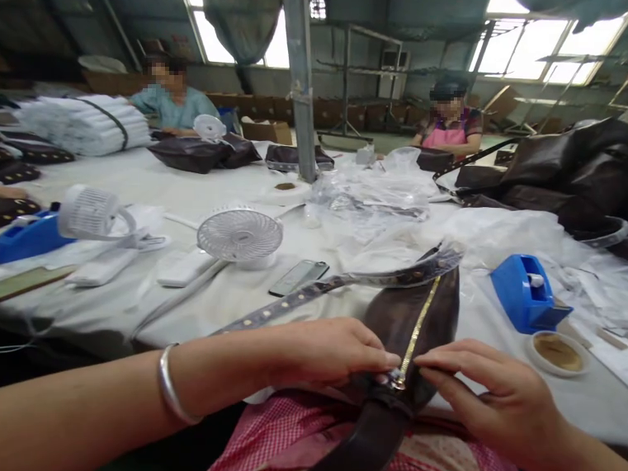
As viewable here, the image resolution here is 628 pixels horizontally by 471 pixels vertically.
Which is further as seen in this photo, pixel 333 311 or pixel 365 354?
pixel 333 311

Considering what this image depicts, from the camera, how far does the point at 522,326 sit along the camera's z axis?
420 mm

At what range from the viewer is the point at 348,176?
0.997 metres

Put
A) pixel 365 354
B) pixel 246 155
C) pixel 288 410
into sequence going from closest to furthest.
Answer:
pixel 365 354 → pixel 288 410 → pixel 246 155

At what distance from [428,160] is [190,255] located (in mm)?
1309

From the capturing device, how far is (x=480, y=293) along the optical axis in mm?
522

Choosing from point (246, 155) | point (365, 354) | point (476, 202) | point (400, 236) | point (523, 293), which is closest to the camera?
point (365, 354)

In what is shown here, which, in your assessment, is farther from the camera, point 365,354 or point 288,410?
point 288,410

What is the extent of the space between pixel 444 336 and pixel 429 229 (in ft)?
1.697

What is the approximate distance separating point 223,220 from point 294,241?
22.9 cm

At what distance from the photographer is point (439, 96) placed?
1.576 meters

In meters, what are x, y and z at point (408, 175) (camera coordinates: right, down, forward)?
(0.401, -0.335, 1.069)

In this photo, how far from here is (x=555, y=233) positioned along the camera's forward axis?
56.1cm

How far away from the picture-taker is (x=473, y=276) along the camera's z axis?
22.44 inches

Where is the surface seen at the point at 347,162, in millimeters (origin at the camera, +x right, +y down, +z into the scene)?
(206, -564, 1571)

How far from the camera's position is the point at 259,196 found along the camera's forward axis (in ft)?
3.760

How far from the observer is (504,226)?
1.702 ft

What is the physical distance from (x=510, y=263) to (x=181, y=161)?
1472 millimetres

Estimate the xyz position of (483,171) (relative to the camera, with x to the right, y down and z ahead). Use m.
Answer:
(0.733, -0.372, 1.049)

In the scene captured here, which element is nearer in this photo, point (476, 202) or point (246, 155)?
point (476, 202)

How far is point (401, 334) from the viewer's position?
10.81 inches

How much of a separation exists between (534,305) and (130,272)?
906 millimetres

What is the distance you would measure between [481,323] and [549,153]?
0.900 meters
